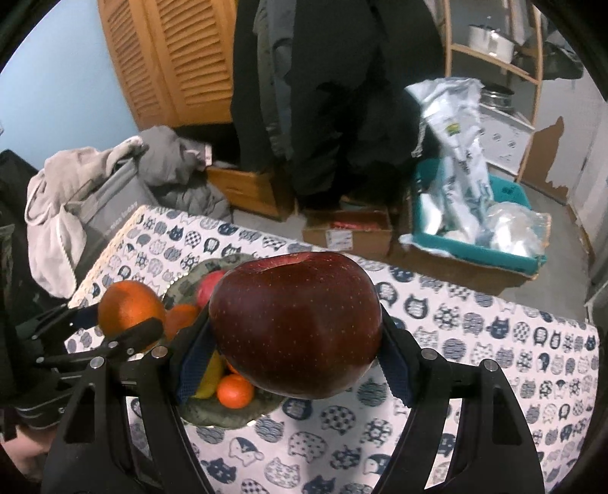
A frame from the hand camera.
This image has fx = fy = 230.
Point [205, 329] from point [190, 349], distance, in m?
about 0.013 m

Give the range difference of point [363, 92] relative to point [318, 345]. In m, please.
about 0.318 m

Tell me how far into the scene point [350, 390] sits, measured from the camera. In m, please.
about 0.228 m

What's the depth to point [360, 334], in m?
about 0.073 m

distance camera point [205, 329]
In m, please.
about 0.086 m

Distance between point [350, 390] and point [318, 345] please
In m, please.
about 0.218 m

